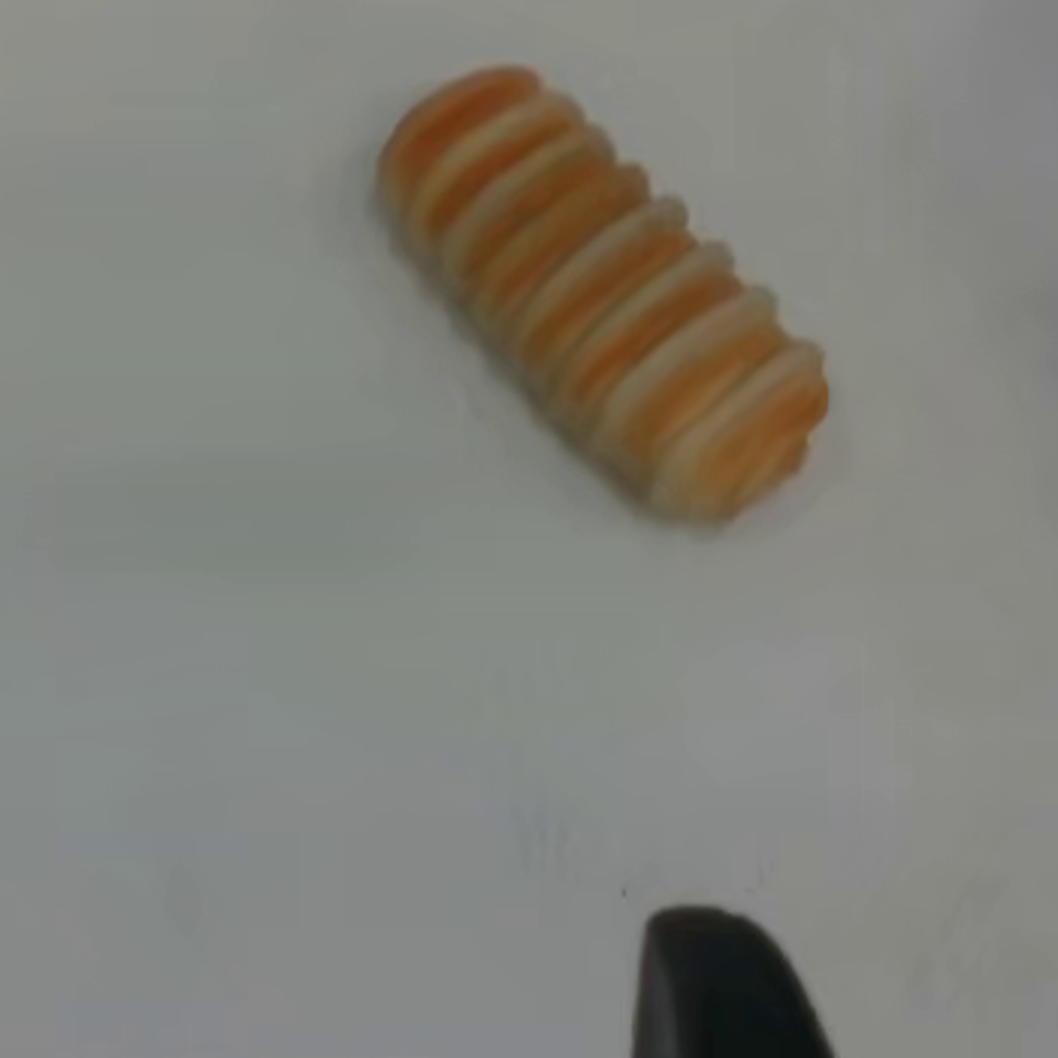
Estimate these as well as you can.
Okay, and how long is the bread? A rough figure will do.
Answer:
Roughly 14 cm.
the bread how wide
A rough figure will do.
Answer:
I'd put it at 6 cm.
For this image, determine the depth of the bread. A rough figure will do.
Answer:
49 cm.
